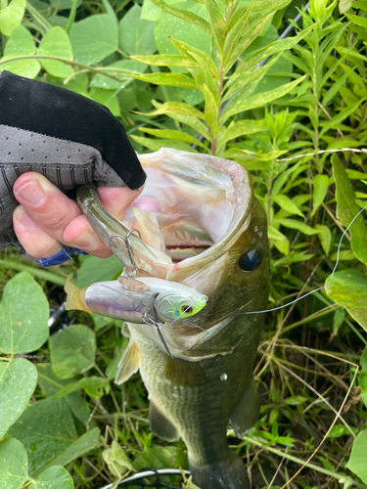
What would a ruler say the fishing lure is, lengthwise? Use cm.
8.8 cm
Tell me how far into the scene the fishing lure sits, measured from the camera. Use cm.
43.9 cm
